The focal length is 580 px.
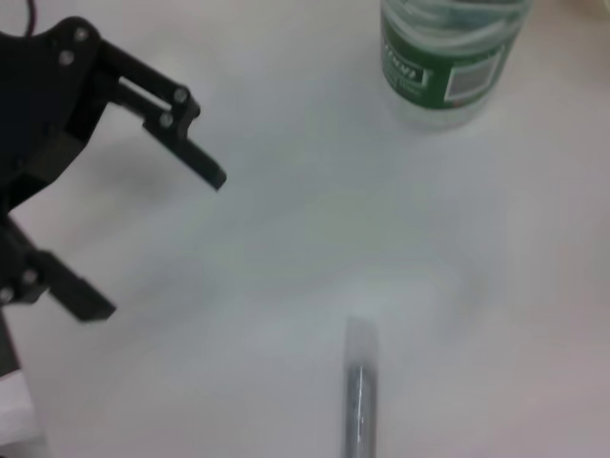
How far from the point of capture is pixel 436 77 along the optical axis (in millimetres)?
242

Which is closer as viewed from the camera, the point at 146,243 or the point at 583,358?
the point at 583,358

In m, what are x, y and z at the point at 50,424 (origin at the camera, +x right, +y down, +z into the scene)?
(-0.130, 0.097, 0.291)

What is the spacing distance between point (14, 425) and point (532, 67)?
1.051 feet

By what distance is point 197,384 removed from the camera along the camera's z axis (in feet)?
0.941

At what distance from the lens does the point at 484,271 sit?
11.13 inches

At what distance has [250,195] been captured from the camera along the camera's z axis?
0.305 m

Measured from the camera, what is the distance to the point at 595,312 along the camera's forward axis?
27.3cm

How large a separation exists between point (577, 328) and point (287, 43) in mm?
209

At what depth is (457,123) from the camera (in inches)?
11.79

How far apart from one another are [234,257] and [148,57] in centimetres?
12.7

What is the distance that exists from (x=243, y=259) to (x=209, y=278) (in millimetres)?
20

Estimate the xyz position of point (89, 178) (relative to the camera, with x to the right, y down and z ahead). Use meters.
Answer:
(-0.122, -0.028, 0.318)

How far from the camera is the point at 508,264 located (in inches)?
11.10

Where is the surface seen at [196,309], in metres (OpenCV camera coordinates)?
(-0.059, 0.041, 0.295)

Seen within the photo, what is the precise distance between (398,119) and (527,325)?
0.397 ft

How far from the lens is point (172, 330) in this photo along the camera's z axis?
0.965ft

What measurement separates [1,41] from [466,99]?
0.186m

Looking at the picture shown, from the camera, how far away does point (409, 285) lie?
28.5 cm

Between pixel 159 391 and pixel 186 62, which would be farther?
pixel 186 62
